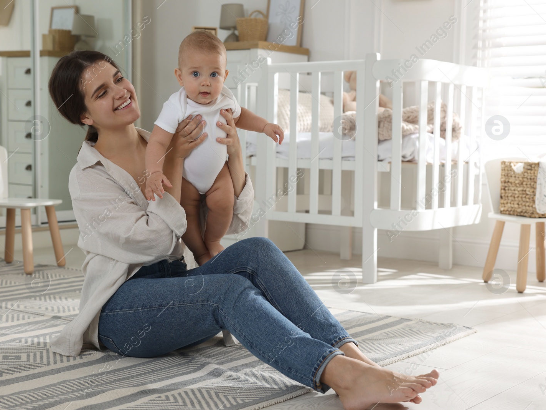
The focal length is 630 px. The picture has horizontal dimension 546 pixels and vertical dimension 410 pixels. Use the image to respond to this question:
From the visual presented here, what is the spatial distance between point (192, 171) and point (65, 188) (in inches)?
95.8

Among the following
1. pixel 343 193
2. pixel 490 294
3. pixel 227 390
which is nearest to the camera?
pixel 227 390

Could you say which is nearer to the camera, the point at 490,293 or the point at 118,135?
the point at 118,135

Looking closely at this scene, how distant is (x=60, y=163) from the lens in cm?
357

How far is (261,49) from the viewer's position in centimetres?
318

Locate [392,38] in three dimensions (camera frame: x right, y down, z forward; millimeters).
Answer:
(590, -823, 3097)

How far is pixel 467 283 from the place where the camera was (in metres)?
2.46

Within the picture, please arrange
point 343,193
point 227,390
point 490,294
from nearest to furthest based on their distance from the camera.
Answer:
point 227,390, point 490,294, point 343,193

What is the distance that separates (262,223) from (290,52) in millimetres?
1021

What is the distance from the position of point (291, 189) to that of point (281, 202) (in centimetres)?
40

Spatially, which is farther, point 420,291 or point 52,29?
point 52,29

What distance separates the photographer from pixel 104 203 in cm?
130

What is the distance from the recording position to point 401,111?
2346 mm

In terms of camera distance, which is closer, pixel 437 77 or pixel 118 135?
pixel 118 135

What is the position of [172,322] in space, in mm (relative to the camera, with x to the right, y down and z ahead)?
(-196, 228, 1219)

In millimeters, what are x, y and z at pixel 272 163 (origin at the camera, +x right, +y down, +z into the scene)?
(-2, -182, 2752)

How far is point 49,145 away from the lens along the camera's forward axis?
3.52 meters

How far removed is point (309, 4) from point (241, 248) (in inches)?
94.2

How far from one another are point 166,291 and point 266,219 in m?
1.60

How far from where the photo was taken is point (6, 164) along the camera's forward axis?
9.32ft

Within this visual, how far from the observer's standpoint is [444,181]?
8.52 feet

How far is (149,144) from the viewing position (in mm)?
1360

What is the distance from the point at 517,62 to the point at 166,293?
2.16 m
